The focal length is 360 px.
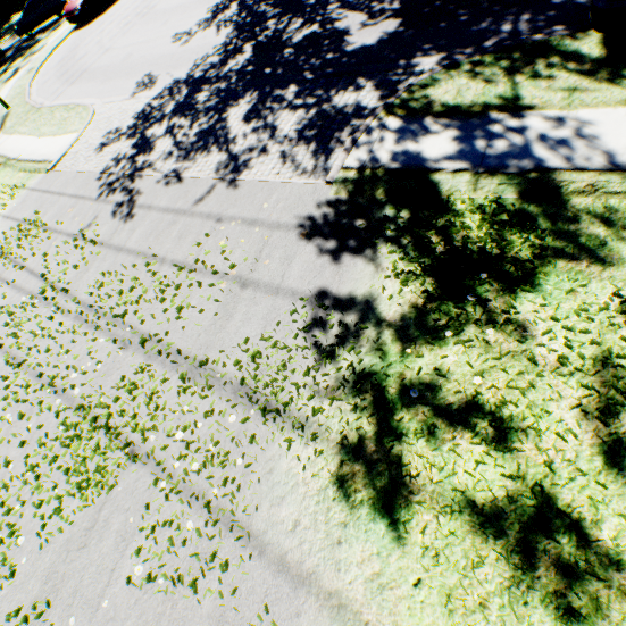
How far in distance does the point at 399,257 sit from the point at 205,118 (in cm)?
695

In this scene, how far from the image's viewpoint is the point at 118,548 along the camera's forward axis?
4018 mm

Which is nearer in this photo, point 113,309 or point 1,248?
point 113,309

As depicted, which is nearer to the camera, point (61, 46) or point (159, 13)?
point (159, 13)

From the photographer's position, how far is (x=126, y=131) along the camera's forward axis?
10236mm

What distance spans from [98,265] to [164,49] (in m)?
11.1

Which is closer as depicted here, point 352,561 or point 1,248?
point 352,561

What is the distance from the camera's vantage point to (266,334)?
4.86 metres

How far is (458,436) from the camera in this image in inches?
138

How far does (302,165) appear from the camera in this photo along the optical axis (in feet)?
21.4

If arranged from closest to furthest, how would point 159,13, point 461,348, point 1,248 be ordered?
point 461,348 → point 1,248 → point 159,13

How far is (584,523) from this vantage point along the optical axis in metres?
2.92

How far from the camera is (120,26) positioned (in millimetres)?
18342

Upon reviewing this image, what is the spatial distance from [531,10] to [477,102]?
280 centimetres

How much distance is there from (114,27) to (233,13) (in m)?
10.8

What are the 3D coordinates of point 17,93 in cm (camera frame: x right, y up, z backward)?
(-1555, 1154, -1825)

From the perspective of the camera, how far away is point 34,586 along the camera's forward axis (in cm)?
411

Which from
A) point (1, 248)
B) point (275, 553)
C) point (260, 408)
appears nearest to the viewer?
point (275, 553)

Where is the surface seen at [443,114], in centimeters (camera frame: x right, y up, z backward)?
(207, 318, -581)

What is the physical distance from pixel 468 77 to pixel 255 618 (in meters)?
7.85

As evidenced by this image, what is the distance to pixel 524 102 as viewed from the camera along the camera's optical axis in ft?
17.5

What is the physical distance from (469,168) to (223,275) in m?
3.91

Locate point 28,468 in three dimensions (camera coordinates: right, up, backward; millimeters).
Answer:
(-4010, -2187, -5028)
